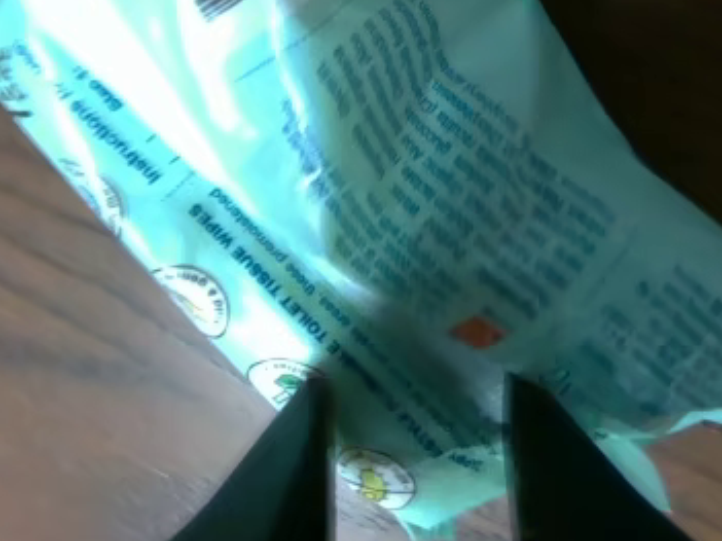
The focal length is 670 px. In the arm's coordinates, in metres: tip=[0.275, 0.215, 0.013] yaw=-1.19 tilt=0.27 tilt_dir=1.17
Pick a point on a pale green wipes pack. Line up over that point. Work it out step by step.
Pale green wipes pack: at (254, 33)
Where the gripper would land: (399, 431)
Error right in the image ≈ -0.016 m
Error up in the image ≈ 0.055 m
Image right, in the arm's axes = (cos(yaw), sin(yaw)) = (cos(-1.19), sin(-1.19)) = (0.372, -0.928)
Image up, in the arm's axes = (-sin(yaw), cos(yaw)) = (0.928, 0.372)
Move = error right × image right + error up × image up = -0.016 × (0.372, -0.928) + 0.055 × (0.928, 0.372) = (0.045, 0.035) m
Target = tip + move = (0.275, 0.215) + (0.045, 0.035) = (0.320, 0.250) m
Length of the move = √(0.045² + 0.035²) = 0.057 m
Lined up before the move (within 0.02 m)? 0.057 ≥ 0.02, so no
